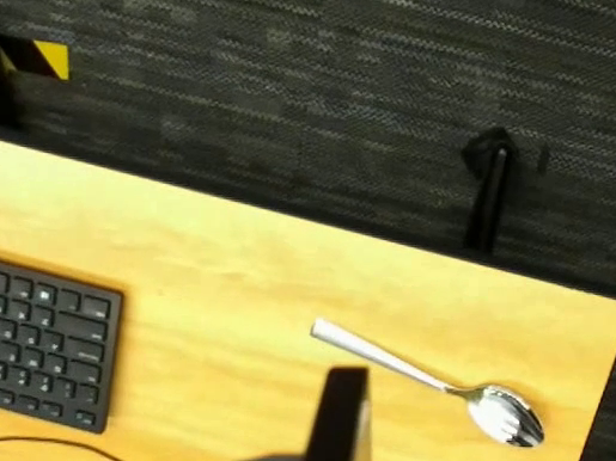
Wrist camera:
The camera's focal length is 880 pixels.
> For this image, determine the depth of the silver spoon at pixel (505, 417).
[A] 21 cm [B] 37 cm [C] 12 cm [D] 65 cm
[D] 65 cm
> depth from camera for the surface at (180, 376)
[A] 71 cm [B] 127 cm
[A] 71 cm
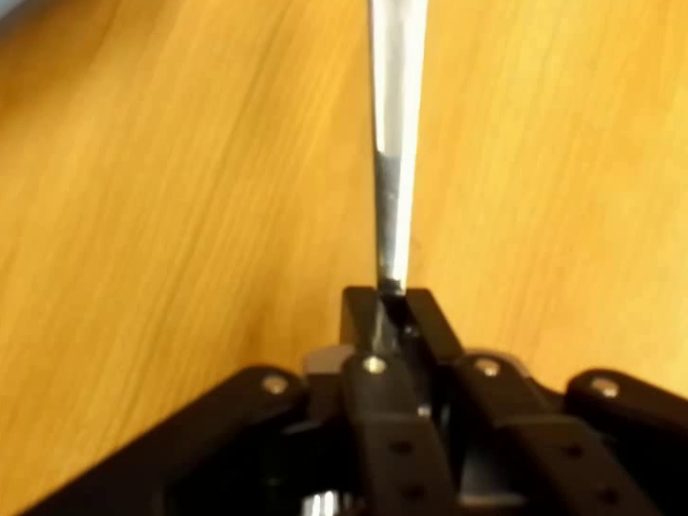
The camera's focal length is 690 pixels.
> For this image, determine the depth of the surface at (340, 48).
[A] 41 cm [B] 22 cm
[B] 22 cm
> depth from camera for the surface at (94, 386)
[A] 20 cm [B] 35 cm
[A] 20 cm
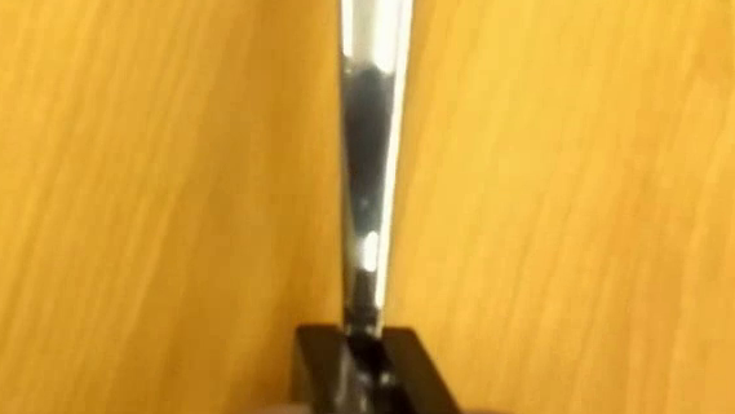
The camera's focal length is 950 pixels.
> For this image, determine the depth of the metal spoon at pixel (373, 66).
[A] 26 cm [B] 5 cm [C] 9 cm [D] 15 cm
[D] 15 cm
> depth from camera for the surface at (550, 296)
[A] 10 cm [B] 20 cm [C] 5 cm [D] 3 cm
[B] 20 cm
